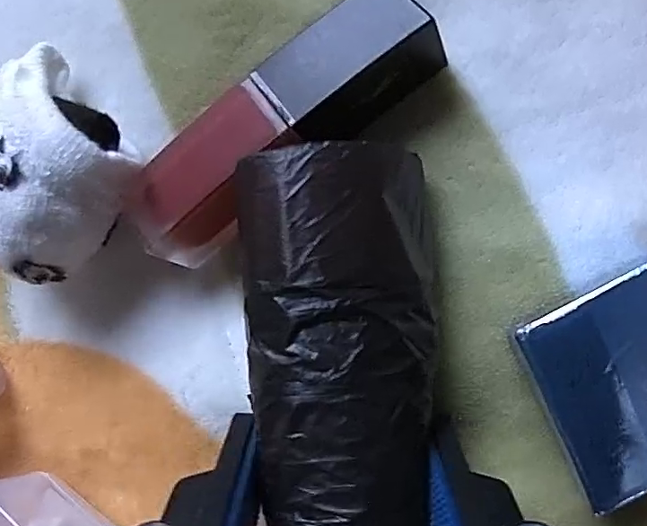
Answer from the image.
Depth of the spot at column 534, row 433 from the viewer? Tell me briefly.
About 11 cm.

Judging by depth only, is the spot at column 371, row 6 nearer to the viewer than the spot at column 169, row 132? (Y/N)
Y

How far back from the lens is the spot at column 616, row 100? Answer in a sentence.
The spot at column 616, row 100 sits about 12 cm away.

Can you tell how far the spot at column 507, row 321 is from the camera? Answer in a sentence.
The depth is 12 cm.

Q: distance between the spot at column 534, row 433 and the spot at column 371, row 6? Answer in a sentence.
It comes to 10 cm.

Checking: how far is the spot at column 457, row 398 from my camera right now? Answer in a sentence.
The camera is 12 cm from the spot at column 457, row 398.

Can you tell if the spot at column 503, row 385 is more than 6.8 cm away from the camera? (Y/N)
Y

